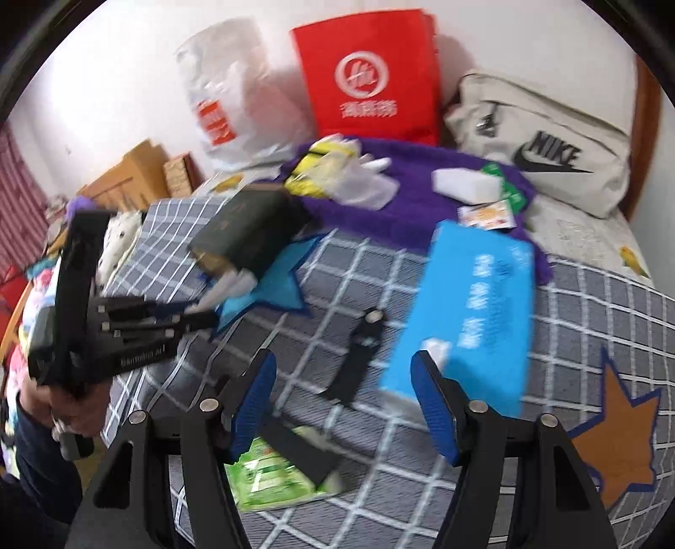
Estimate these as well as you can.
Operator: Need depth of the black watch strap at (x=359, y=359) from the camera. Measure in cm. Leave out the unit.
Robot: 20.7
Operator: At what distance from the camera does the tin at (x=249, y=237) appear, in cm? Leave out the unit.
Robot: 24.7
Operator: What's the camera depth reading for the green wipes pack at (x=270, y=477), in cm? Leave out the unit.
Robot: 13.2
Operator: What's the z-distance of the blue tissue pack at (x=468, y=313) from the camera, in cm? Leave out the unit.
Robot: 15.0
